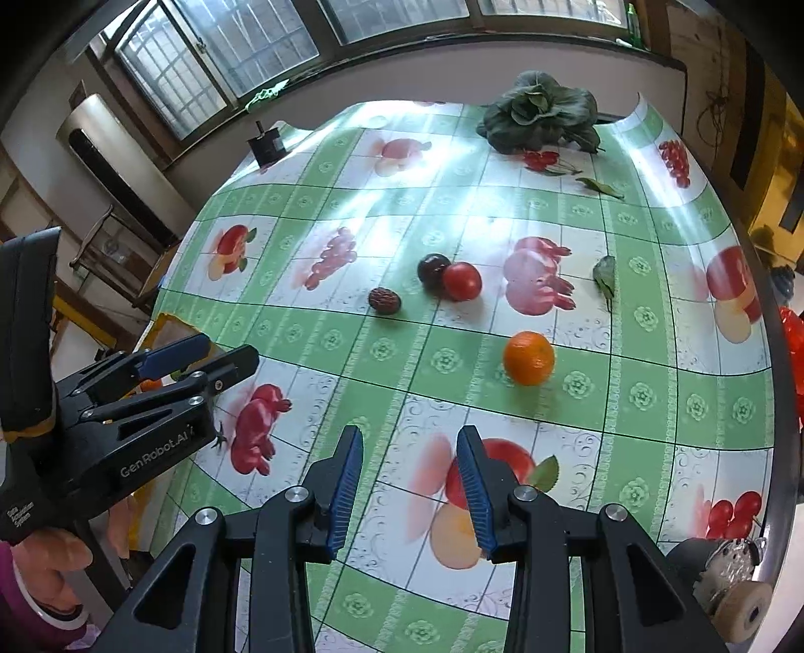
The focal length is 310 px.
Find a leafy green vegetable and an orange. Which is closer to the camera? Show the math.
Leafy green vegetable: pixel (540, 112), depth ~ 27.3 cm
Orange: pixel (528, 356), depth ~ 18.3 cm
Compare the depths: 18.3 < 27.3
Answer: orange
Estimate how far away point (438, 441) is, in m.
0.206
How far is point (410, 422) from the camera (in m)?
0.218
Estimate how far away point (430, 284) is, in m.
0.266
